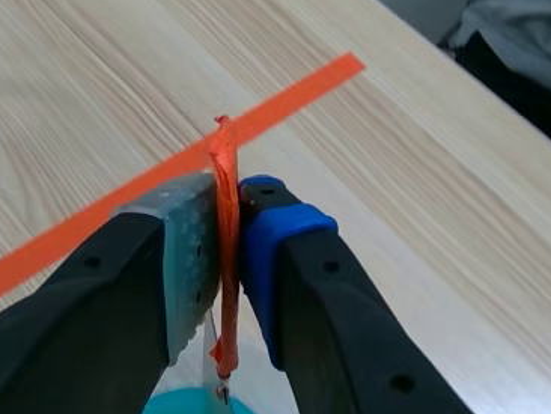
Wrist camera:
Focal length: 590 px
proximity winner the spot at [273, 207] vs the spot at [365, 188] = spot at [273, 207]
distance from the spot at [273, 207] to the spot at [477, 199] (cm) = 31
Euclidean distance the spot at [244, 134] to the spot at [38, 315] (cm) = 32
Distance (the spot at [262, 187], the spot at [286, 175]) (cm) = 26
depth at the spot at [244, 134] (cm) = 39
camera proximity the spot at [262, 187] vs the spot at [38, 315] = spot at [38, 315]
